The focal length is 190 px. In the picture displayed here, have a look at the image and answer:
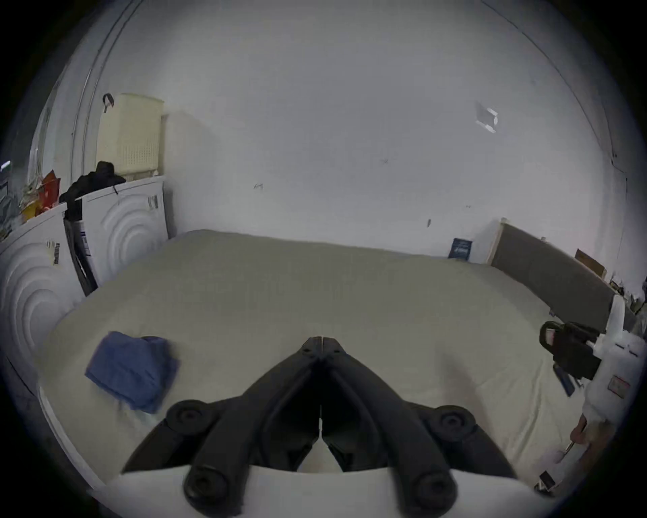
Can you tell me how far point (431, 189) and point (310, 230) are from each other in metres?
0.72

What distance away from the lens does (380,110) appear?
0.75 m

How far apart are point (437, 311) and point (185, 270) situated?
0.88 meters

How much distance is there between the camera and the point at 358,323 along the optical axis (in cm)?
46.4

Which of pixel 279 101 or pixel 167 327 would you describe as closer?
pixel 167 327

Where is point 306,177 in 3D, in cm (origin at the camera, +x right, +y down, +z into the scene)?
(-9.1, -41.7, 91.2)

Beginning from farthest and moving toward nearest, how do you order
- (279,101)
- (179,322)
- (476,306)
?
(279,101) > (476,306) > (179,322)

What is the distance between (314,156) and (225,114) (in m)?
0.57

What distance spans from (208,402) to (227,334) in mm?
168

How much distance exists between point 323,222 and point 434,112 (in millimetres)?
904

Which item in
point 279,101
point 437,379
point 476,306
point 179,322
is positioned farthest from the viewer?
point 279,101

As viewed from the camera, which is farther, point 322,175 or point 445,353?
point 322,175

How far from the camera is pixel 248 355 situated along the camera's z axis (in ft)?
1.09

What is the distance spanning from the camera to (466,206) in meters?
0.94

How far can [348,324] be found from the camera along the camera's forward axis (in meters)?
0.46

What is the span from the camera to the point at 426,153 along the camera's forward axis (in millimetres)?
832

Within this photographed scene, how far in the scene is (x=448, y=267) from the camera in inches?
34.71

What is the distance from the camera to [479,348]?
0.38m

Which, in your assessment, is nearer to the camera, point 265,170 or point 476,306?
point 476,306

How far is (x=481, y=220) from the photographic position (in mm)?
969

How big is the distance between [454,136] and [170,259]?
155.1cm

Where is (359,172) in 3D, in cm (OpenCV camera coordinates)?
(17.8, -44.1, 89.7)

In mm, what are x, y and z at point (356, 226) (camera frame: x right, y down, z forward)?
(177, -180, 1015)
